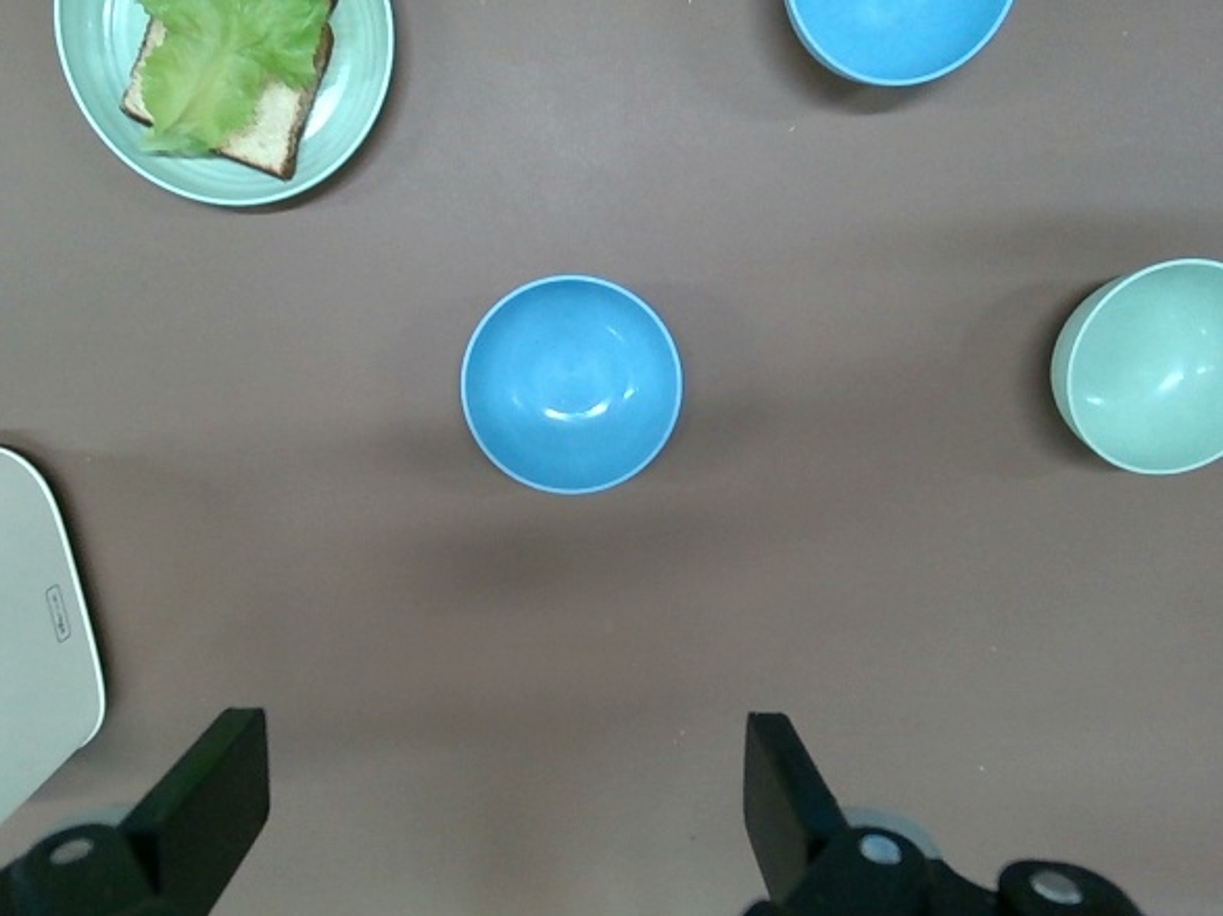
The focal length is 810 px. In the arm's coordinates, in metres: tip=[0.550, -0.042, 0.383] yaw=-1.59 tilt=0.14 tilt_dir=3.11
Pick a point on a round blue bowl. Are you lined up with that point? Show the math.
Round blue bowl: pixel (570, 364)
Spot straight below the gripper: (545, 389)
Error right in the image ~ 0.017 m
Error up in the image ~ 0.016 m
Image right, in the arm's axes = (cos(yaw), sin(yaw)) = (cos(-1.59), sin(-1.59)) = (-0.019, -1.000)
Image up, in the arm's axes = (-sin(yaw), cos(yaw)) = (1.000, -0.019)
Move = error right * image right + error up * image up = 0.017 * (-0.019, -1.000) + 0.016 * (1.000, -0.019) = (0.016, -0.017) m
New position = tip + move = (0.550, -0.042) + (0.016, -0.017) = (0.566, -0.059) m
Length of the move = sqrt(0.016**2 + (-0.017)**2) = 0.023 m
Lined up (within 0.02 m)? 0.023 >= 0.02, so no
